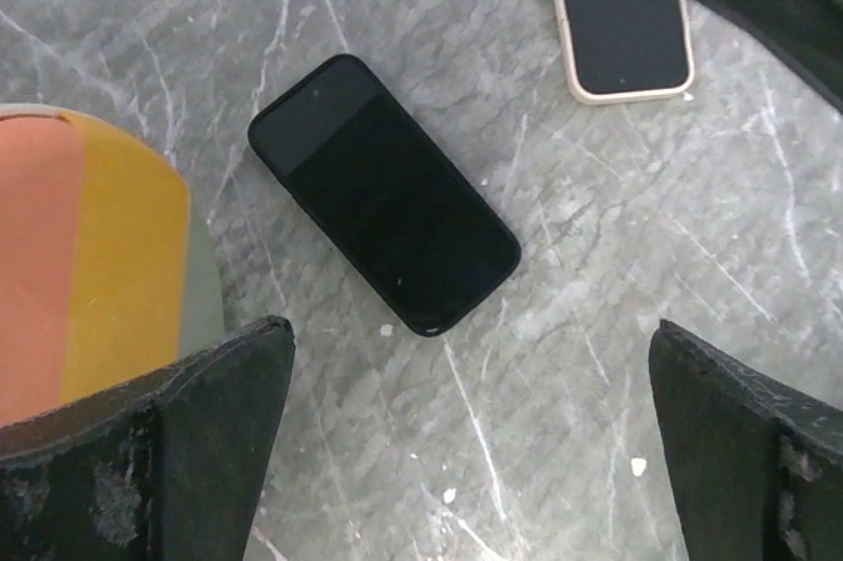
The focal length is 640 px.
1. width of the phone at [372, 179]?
75mm
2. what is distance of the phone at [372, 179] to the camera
341mm
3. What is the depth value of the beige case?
361mm
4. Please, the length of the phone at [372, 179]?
151mm
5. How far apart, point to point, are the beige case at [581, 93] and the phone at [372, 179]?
126mm
